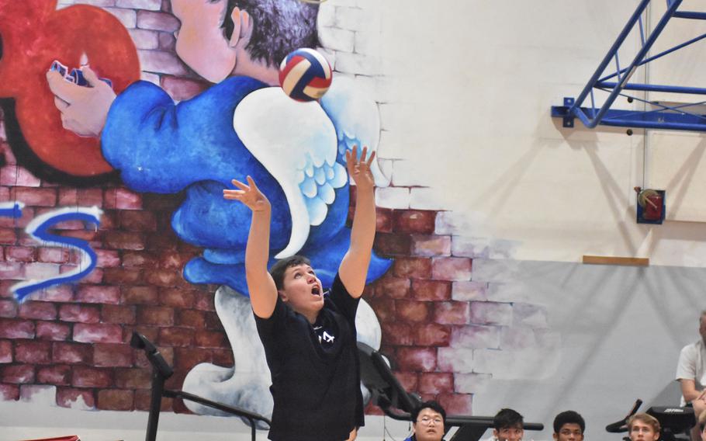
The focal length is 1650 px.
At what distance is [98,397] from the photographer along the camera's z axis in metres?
13.0

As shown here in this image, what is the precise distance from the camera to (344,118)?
536 inches

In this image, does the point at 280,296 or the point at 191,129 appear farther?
the point at 191,129

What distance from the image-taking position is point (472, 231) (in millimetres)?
13687

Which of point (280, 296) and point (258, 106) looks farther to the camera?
point (258, 106)

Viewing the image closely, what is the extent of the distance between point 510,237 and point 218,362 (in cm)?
267

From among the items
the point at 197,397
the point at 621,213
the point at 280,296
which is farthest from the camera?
the point at 621,213

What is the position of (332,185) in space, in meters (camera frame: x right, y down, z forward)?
(-0.17, -0.28, 13.52)

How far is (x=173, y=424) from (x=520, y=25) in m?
4.45

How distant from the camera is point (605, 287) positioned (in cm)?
1388

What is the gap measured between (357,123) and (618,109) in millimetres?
2314

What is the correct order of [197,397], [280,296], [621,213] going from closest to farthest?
[280,296] < [197,397] < [621,213]

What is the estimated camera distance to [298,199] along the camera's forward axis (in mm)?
13406

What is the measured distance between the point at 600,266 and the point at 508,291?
87 centimetres

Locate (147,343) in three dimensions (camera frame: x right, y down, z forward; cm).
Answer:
(-138, 83, 1114)

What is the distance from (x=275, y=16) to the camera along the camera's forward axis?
44.5 feet

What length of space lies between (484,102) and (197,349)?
3.20 metres

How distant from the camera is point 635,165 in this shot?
14.1 meters

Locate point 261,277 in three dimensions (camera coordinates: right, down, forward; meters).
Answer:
(-0.36, 0.22, 6.44)

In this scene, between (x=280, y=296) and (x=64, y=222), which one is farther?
(x=64, y=222)

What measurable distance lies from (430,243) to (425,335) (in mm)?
754

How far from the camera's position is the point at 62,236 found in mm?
13133

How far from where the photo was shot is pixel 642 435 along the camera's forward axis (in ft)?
34.8
